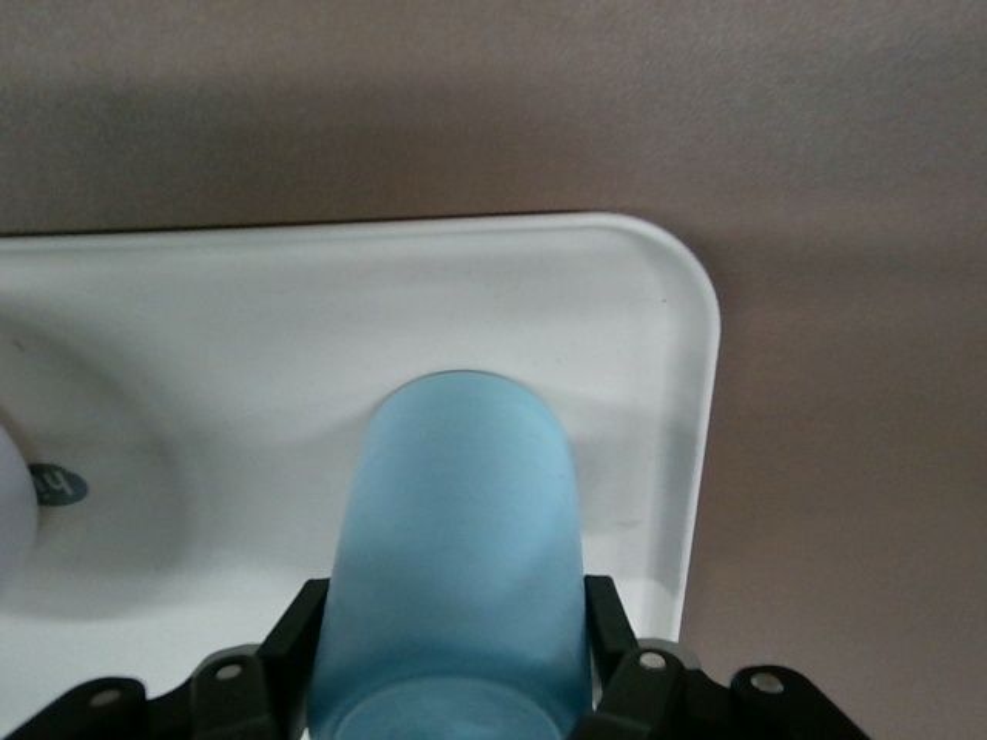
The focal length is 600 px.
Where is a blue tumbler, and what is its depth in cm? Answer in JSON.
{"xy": [454, 635], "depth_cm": 10.9}
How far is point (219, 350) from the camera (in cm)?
17.0
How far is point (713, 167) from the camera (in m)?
0.155
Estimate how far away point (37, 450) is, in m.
0.181
